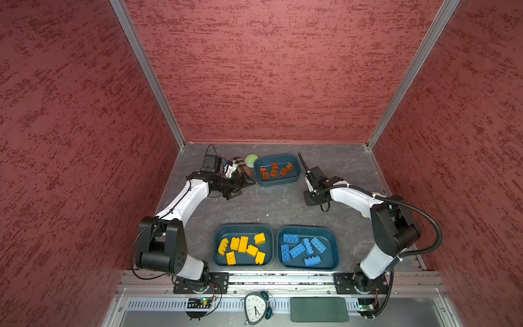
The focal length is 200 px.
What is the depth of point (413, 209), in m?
0.450
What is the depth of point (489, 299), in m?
0.601
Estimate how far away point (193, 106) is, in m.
1.077
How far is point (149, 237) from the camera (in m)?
0.441
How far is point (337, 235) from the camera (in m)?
0.882
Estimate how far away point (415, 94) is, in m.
0.924
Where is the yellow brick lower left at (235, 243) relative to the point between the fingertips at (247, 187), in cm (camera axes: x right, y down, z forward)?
-4.9, 22.8, -3.3
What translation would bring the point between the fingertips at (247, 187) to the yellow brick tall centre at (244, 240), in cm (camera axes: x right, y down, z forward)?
-1.4, 22.7, -0.4
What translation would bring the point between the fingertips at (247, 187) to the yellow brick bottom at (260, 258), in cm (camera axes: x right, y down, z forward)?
5.6, 27.4, -7.3
